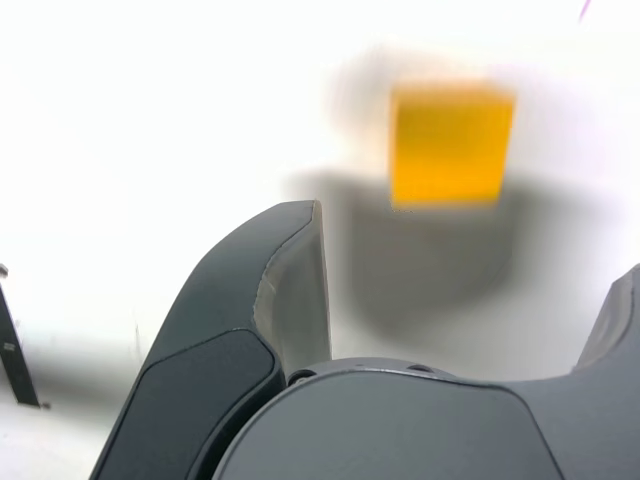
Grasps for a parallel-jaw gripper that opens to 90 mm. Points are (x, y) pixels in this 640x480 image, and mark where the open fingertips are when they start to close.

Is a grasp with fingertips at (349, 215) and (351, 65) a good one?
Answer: No

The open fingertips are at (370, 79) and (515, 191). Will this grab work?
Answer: Yes

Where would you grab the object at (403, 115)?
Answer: [[366, 149], [522, 136]]

